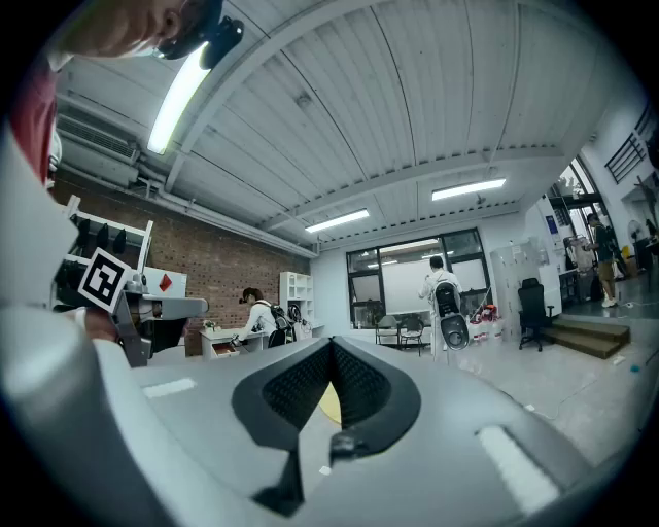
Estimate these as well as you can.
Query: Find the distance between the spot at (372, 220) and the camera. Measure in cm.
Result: About 337.0 cm.
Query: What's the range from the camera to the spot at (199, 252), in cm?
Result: About 210.6 cm.
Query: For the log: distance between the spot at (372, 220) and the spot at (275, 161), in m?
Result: About 2.353 m.
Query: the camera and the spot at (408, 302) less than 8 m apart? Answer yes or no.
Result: Yes.
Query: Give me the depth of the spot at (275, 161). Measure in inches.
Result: About 66.8 in.
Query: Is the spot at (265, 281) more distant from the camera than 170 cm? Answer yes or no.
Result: Yes.
